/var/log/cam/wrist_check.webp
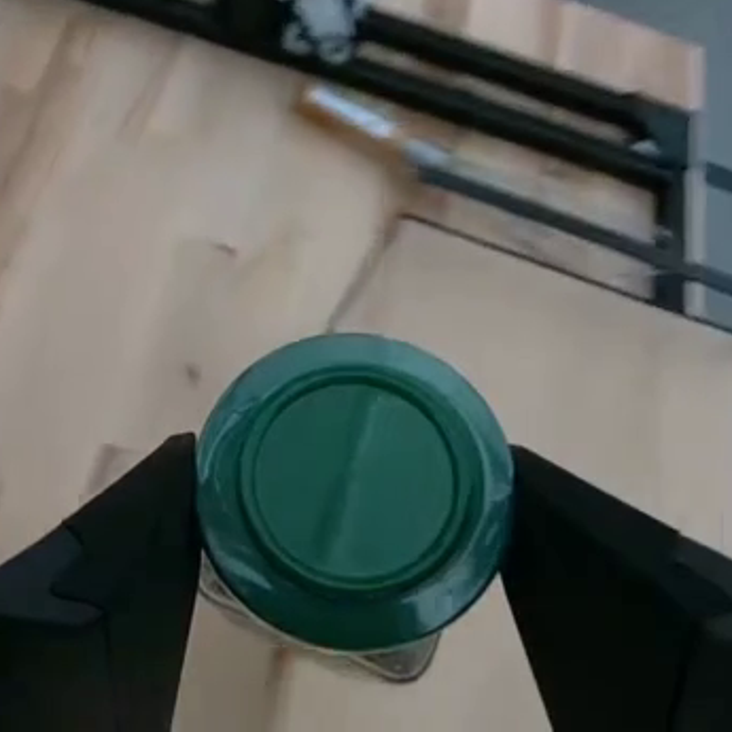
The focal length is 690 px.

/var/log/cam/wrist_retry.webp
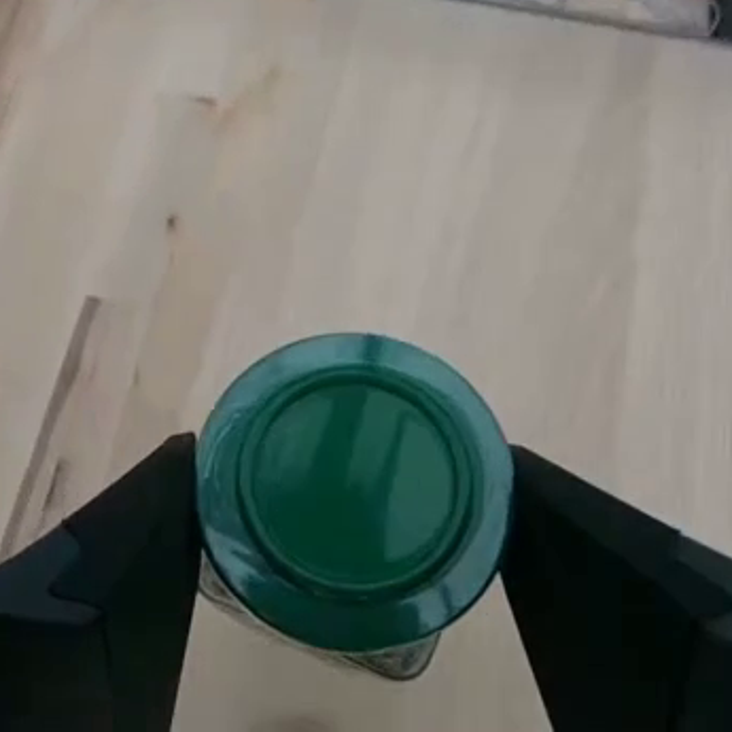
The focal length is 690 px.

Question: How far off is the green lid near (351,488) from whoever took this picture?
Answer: 9.4 cm.

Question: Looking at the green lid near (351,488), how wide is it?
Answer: 4.4 cm.

